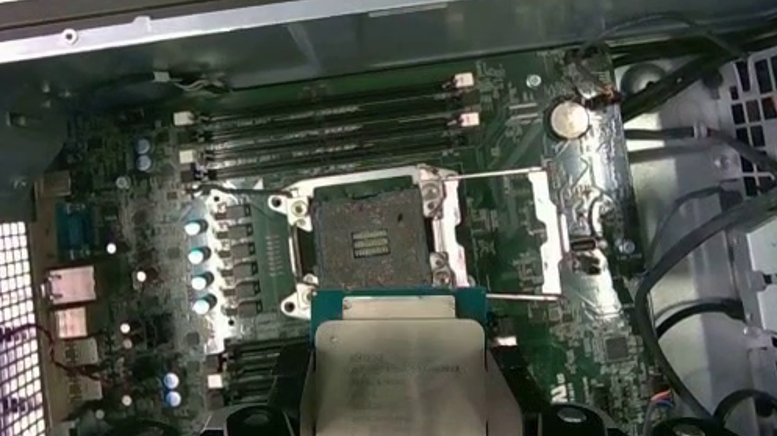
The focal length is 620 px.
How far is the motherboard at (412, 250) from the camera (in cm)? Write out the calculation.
Physical size ~ 30.3 cm
Opposite edges: (49, 268), (637, 239)
Size in pixels = sqrt((637 - 49)**2 + (268 - 239)**2) = 589 px
Depth = focal length * physical size / size in pixels = 620 * 30.3 / 589 = 31.9 cm
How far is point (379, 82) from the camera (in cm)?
33.5
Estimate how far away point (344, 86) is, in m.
0.336
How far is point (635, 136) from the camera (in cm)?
34.6
